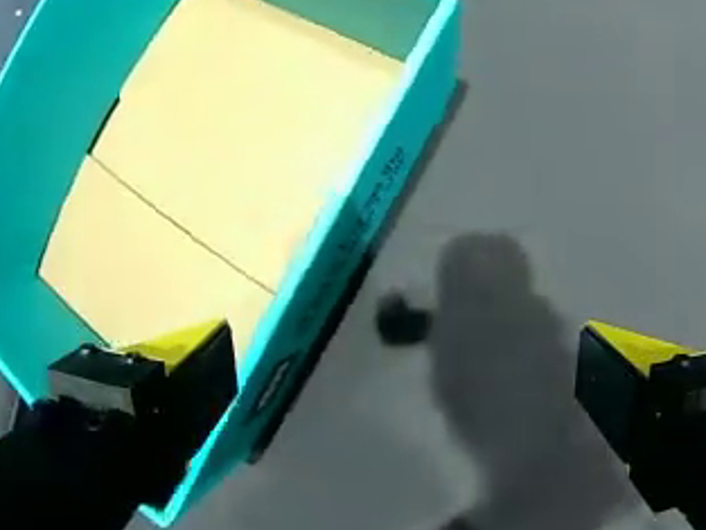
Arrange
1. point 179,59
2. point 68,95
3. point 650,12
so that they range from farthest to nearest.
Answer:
point 179,59
point 68,95
point 650,12

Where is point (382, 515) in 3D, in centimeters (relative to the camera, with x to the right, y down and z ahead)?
(1.7, 22.4, 38.2)

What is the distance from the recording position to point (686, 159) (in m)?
0.318

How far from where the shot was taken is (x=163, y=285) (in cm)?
40.4

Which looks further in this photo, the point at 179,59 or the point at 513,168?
the point at 179,59

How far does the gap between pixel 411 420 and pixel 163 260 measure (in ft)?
0.812

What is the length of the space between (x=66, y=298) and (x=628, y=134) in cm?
54.5

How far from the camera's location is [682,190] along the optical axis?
0.320 m

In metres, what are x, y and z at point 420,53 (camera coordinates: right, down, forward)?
(0.033, -0.106, 0.222)

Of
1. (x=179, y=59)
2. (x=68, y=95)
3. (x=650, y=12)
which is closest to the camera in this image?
(x=650, y=12)

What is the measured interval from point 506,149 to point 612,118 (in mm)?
95

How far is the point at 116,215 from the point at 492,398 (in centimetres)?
36.5

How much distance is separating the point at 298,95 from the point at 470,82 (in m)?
0.141

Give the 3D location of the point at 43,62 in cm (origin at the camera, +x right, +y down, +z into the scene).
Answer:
(-26.6, -14.6, 31.1)

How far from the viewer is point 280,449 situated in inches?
15.58

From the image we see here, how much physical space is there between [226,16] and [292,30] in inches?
2.77

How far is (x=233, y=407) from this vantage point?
0.251 metres

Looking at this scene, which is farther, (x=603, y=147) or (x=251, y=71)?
(x=251, y=71)

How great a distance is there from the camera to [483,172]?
1.160 ft

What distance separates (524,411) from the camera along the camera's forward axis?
355mm

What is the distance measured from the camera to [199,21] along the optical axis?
15.36 inches

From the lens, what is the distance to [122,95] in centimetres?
40.9

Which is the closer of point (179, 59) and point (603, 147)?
point (603, 147)
